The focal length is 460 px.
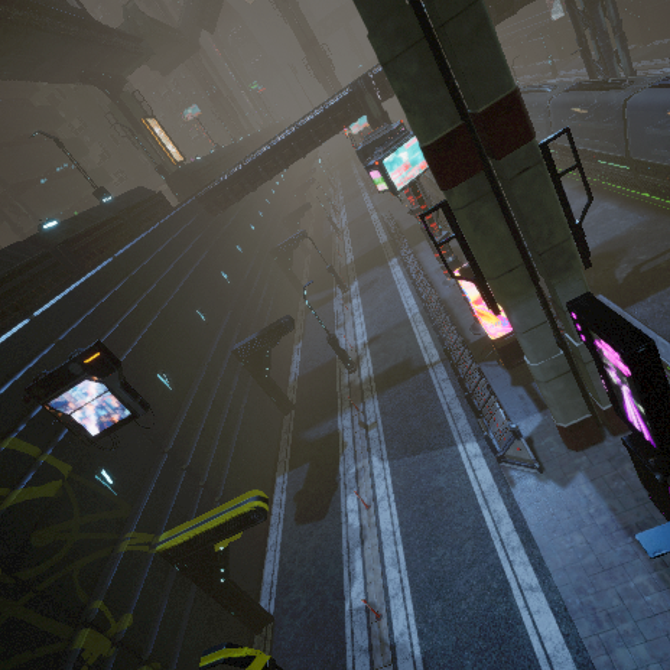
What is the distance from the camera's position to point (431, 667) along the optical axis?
11.5 meters

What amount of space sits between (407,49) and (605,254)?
735 inches

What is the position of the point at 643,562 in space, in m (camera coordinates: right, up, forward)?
(7.29, -5.39, 10.81)

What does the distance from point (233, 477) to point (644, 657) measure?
13993mm

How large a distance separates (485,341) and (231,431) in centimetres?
1216

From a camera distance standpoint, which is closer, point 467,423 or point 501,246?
point 501,246

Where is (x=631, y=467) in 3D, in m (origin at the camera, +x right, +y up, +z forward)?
(8.26, -3.69, 12.80)

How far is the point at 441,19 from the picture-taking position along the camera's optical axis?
359 inches

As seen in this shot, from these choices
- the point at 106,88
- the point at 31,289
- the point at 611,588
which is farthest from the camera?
the point at 106,88

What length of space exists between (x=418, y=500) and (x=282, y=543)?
587cm

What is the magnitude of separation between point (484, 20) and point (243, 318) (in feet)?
69.3

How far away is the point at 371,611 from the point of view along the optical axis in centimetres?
1355

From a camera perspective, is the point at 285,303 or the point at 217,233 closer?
the point at 217,233

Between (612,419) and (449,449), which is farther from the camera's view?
(449,449)

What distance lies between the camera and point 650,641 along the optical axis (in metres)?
9.58

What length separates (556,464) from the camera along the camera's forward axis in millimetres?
14157

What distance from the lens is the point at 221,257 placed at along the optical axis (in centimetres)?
3016

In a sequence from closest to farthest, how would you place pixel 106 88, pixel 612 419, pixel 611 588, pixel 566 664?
pixel 566 664, pixel 611 588, pixel 612 419, pixel 106 88

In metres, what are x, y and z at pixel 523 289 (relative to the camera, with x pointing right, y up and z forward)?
(4.73, 1.13, 11.64)

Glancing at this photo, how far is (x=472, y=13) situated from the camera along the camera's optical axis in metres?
9.09

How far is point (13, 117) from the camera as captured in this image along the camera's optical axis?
3599 centimetres

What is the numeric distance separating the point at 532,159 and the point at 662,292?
1291 cm

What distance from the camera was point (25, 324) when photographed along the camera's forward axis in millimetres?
13288
